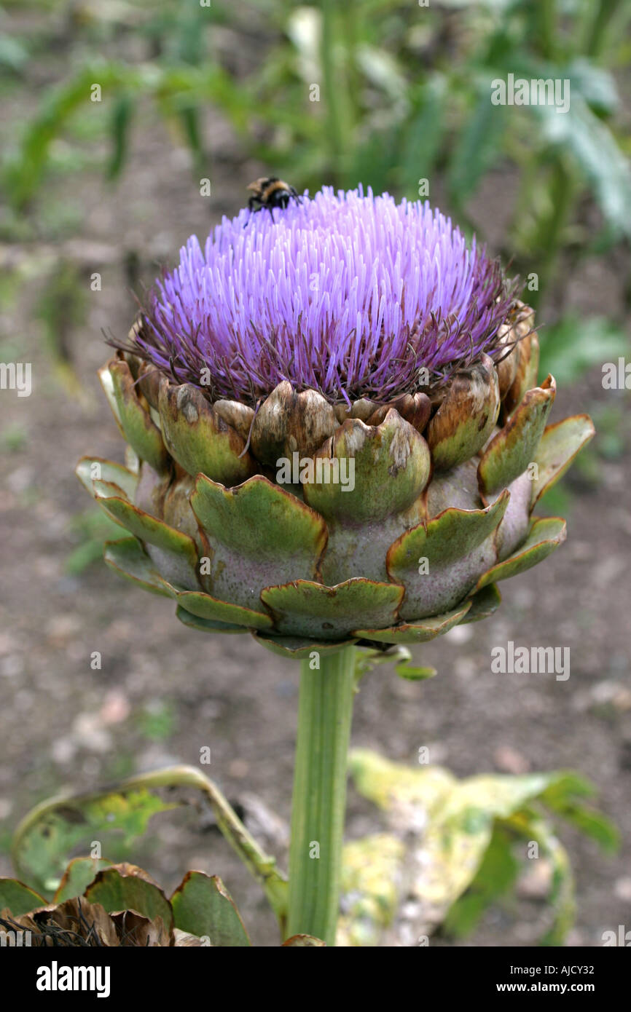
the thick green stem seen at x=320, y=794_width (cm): 1.3
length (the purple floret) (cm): 9.0
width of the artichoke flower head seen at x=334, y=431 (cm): 11.8
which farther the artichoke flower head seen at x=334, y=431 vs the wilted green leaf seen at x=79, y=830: wilted green leaf
